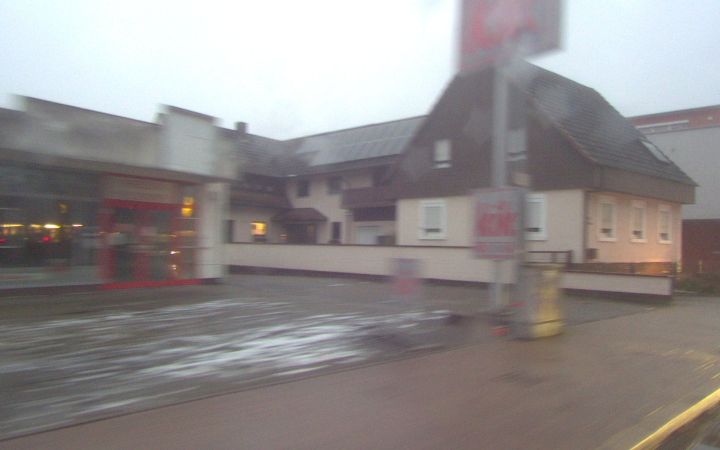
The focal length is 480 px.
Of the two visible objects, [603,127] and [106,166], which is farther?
[603,127]

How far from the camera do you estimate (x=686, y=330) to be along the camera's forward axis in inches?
323

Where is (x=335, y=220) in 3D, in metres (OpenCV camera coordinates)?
(-1.50, -0.28, 29.16)

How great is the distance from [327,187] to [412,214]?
32.4ft

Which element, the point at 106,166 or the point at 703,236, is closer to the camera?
the point at 106,166

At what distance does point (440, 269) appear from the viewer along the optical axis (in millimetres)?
16208

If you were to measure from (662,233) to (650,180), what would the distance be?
314cm

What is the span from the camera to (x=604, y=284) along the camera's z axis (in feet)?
42.7

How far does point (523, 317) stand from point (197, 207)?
10.5 metres

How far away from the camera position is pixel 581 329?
7881mm

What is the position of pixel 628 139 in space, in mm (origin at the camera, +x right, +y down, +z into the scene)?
(10997, -3375, 20016)

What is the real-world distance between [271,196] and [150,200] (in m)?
17.6

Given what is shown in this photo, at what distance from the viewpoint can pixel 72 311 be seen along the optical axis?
30.8 ft

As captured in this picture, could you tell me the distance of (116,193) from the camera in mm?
12550

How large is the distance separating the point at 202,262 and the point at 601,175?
13.4m

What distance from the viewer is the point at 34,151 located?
9713 mm

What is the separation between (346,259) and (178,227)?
7050 mm

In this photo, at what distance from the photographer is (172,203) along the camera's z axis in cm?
1378

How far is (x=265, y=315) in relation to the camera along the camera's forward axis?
899 cm

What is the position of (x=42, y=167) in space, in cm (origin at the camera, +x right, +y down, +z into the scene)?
(-759, -134, 1121)

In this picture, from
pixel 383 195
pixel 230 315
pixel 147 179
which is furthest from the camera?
pixel 383 195

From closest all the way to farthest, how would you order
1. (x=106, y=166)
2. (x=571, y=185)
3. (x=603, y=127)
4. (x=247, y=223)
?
(x=106, y=166)
(x=571, y=185)
(x=603, y=127)
(x=247, y=223)

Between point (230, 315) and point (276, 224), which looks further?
point (276, 224)
